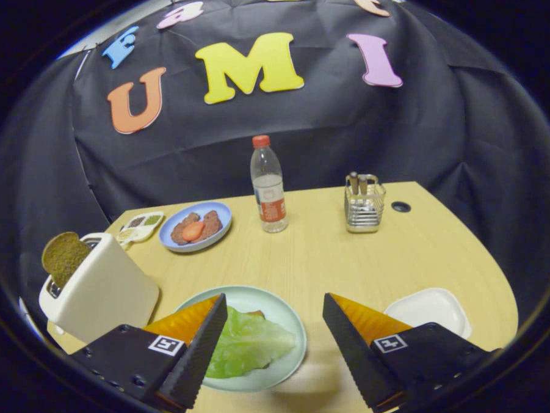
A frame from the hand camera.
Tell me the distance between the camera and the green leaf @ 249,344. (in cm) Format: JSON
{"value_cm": 18.2}
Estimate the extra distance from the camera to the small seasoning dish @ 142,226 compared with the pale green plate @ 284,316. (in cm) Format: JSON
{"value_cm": 30.0}
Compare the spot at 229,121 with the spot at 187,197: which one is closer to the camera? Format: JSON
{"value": "spot at 229,121"}
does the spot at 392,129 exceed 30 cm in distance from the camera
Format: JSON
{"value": true}
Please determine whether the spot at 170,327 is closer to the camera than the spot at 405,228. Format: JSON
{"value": true}
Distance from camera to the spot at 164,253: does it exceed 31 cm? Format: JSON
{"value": true}
